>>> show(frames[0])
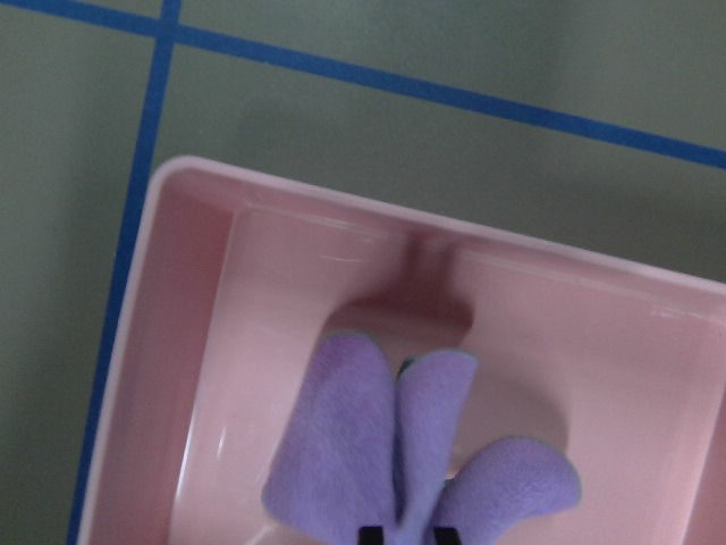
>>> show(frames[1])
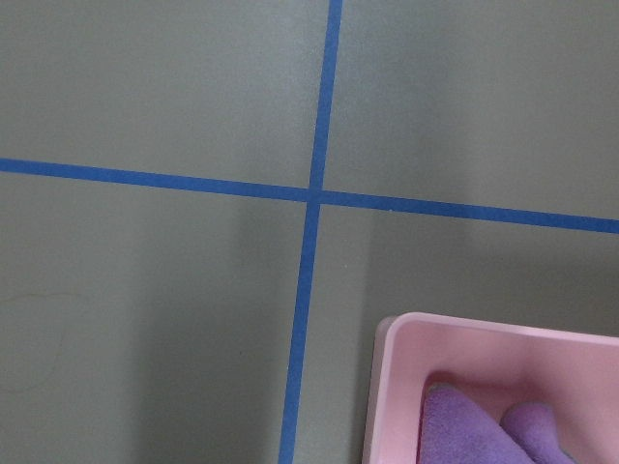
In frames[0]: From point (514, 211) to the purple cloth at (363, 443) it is 6.6 inches.
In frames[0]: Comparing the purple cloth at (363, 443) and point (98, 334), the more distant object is point (98, 334).
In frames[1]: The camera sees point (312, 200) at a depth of 13.0 inches.
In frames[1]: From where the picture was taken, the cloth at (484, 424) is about 10.8 inches away.
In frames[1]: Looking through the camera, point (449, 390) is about 11.7 inches away.
